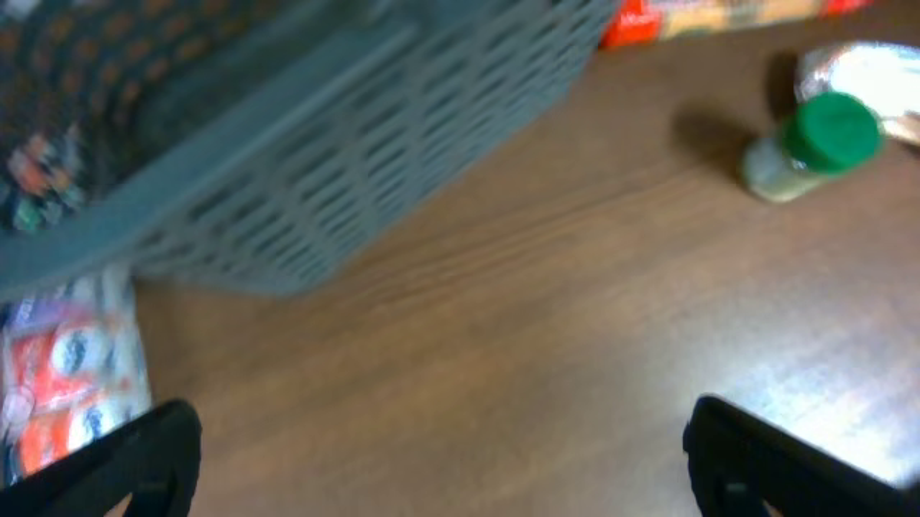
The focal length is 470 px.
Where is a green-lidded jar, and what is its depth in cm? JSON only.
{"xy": [825, 142], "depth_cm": 36.5}
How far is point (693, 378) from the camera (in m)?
0.395
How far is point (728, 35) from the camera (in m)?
0.493
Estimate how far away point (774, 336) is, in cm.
40.7
